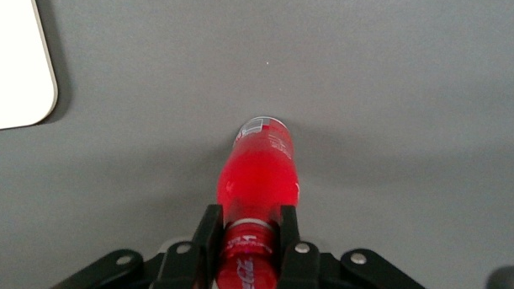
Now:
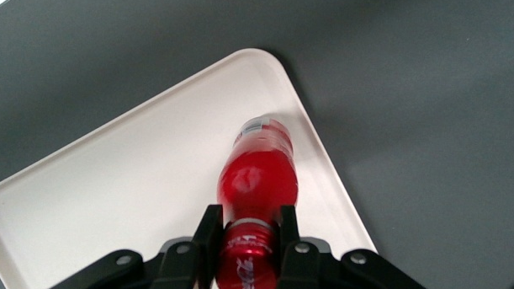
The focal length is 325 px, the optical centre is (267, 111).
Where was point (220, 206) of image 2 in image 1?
on the gripper
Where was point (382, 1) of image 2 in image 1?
out of view
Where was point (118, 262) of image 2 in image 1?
on the gripper
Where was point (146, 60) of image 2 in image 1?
out of view
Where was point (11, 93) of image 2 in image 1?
out of view
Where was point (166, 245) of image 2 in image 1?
on the gripper
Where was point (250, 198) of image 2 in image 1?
moved
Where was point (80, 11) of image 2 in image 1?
out of view
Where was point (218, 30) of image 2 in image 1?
out of view
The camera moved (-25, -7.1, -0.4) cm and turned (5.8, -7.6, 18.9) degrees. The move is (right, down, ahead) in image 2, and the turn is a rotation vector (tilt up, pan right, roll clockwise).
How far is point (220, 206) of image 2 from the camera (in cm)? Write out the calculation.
Match in image 1: it moves with the camera, so can't triangulate
Estimated depth ≈ 15.0 cm
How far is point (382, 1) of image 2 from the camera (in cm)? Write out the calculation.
Match in image 1: out of view, so can't triangulate
Estimated depth ≈ 29.7 cm
